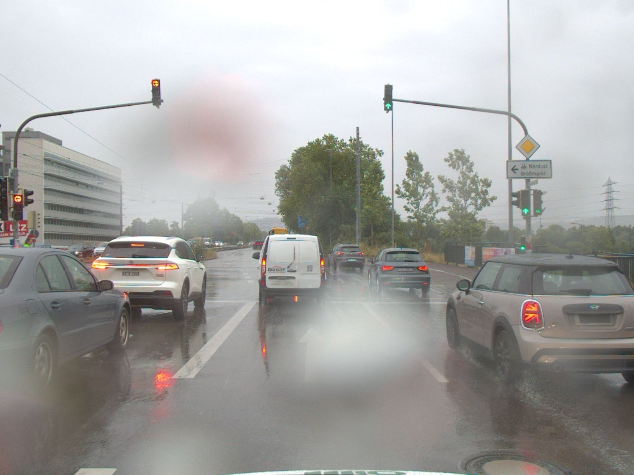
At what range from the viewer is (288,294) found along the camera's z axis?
16006mm

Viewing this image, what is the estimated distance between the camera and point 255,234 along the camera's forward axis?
1609 centimetres

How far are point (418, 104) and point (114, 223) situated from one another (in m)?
12.5

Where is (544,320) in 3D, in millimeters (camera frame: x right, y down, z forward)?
(2401, 841, 6745)

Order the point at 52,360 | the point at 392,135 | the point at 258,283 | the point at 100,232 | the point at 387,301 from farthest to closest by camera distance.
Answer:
the point at 392,135 > the point at 387,301 > the point at 258,283 > the point at 100,232 > the point at 52,360

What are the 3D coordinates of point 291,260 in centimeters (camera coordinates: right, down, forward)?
(-64, 55, 1603)

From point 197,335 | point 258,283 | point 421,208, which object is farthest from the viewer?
point 421,208

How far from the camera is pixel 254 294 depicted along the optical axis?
61.6ft

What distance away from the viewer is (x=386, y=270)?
19868 mm

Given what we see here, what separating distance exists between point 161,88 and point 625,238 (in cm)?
1577

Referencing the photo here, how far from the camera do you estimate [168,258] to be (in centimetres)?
1260

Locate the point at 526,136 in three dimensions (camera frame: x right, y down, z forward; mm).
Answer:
(7064, -3246, 21500)

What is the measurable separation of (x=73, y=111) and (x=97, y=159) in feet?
33.4

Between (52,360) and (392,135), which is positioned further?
(392,135)

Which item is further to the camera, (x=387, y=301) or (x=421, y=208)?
(x=421, y=208)

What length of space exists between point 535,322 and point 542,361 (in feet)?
1.29

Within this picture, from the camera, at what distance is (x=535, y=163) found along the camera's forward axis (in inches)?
842

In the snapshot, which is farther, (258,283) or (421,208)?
(421,208)

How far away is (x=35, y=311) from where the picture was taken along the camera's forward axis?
237 inches

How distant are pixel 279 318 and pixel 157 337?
415cm

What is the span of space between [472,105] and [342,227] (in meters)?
49.7

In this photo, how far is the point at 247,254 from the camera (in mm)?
15945

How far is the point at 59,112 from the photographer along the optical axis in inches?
835
